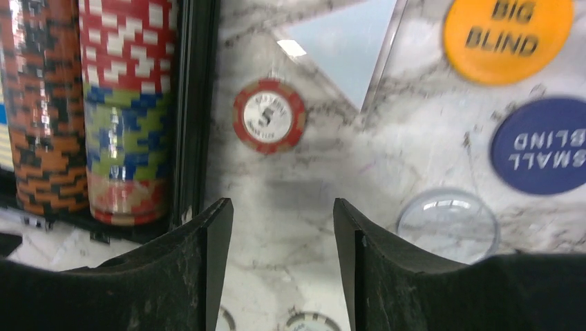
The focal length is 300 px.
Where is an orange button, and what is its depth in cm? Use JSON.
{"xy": [505, 36], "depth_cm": 12.8}
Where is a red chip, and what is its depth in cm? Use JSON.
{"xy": [269, 108], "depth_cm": 16.1}
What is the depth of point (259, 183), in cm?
17.6
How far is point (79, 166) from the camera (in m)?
0.154
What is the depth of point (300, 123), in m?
0.161
